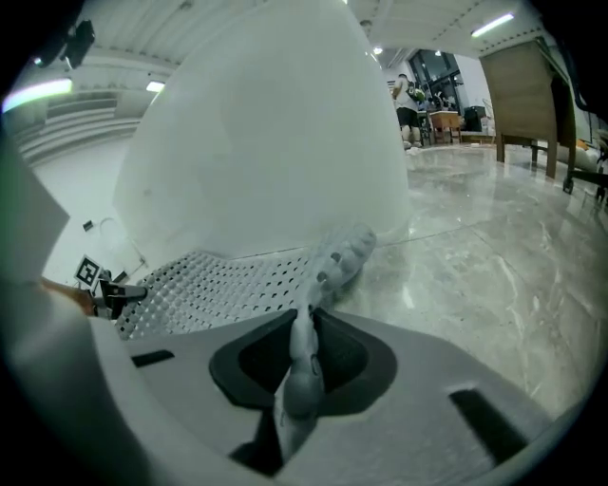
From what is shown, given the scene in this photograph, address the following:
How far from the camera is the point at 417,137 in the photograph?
2.152 m

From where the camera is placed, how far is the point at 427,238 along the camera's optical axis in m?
0.237

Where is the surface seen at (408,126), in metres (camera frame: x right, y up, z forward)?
(1.996, 2.171, 1.987)

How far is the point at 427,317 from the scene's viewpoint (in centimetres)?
13.2

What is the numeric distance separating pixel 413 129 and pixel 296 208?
352.9cm

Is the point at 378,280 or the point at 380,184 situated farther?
the point at 380,184

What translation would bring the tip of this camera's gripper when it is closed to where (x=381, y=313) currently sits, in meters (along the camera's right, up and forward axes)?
(0.111, -0.050, 0.062)

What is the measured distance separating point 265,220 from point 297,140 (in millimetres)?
200

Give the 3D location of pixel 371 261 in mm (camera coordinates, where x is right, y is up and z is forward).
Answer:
(126, -44, 254)

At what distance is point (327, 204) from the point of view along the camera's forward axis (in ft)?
0.991

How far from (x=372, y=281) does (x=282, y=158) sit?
28.7 centimetres

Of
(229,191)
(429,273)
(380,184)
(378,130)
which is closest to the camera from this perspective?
(429,273)

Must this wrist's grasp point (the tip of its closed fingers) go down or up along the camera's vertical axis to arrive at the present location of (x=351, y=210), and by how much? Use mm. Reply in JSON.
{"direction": "up", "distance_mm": 114}

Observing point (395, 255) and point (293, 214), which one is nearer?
point (395, 255)

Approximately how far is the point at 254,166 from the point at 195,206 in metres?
0.246

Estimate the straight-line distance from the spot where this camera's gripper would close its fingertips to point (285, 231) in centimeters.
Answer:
26.2

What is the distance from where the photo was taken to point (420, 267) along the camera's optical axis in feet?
0.641

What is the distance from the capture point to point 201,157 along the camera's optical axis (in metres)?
0.283

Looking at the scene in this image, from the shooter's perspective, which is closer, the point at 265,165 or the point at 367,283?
the point at 367,283

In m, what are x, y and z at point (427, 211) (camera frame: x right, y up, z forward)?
(0.325, 0.072, 0.311)

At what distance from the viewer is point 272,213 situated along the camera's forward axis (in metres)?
0.337

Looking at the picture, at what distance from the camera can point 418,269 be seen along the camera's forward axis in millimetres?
195

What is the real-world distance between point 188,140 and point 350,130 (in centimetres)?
38.5

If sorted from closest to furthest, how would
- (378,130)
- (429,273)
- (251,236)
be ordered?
(429,273) < (378,130) < (251,236)

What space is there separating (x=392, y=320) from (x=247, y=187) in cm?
37.4

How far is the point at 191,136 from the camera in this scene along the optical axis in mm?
253

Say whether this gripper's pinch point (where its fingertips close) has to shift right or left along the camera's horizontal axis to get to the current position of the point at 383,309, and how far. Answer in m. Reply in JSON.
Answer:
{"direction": "right", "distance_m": 0.115}
